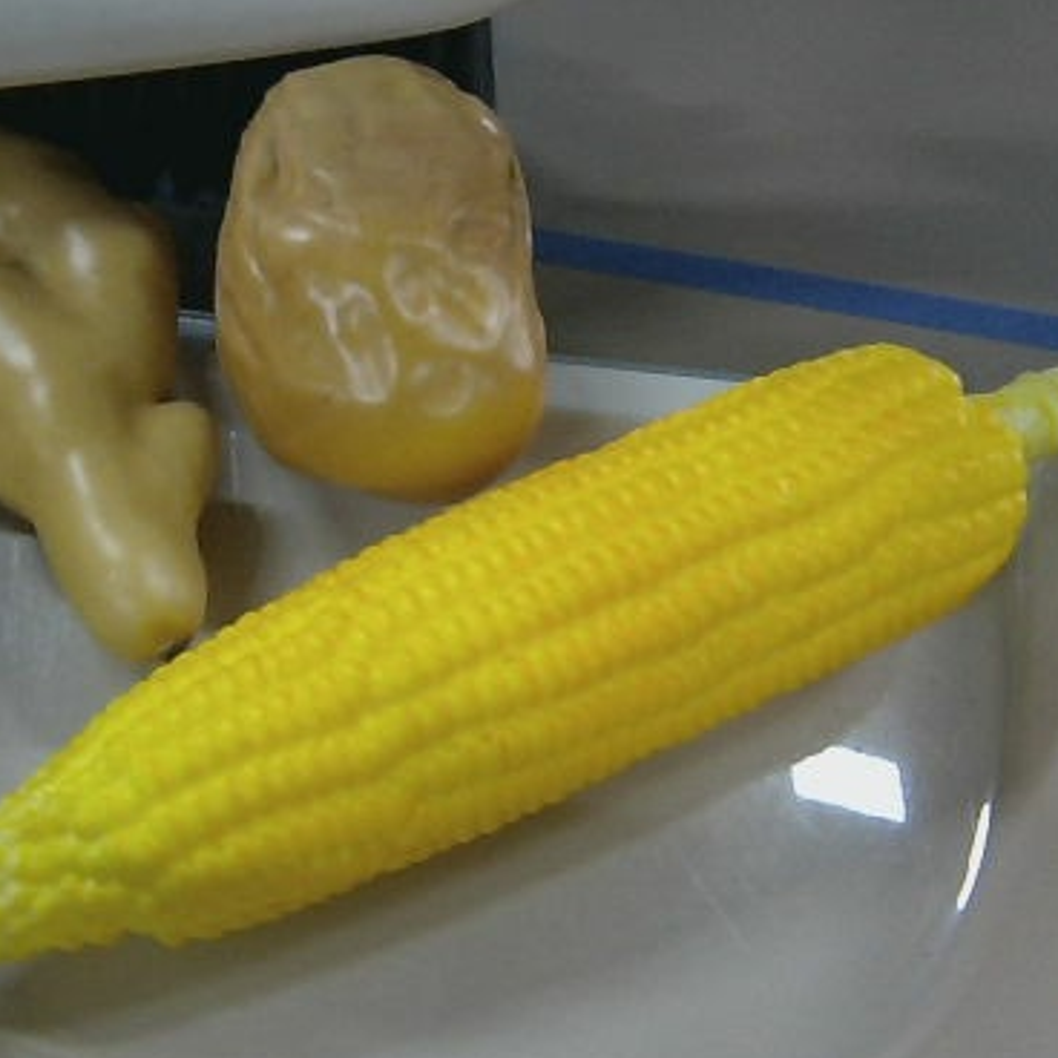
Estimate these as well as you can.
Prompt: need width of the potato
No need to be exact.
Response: 0.05 meters

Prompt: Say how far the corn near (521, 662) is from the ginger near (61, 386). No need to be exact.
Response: 0.09 meters

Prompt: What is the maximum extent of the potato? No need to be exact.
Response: 0.07 meters

